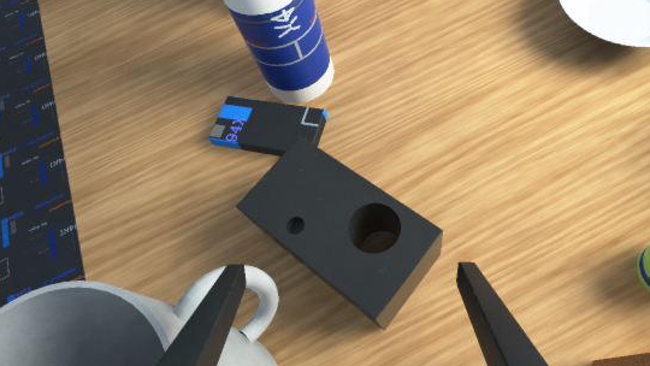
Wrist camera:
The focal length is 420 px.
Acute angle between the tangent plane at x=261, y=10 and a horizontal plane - 90°
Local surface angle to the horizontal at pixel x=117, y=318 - 89°
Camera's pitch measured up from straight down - 29°
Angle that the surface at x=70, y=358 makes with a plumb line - 1°
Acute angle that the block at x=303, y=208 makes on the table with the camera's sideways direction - 41°
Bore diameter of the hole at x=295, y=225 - 1 cm
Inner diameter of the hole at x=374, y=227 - 3 cm
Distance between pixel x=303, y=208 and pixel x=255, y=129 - 10 cm
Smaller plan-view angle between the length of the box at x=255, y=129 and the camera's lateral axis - 17°
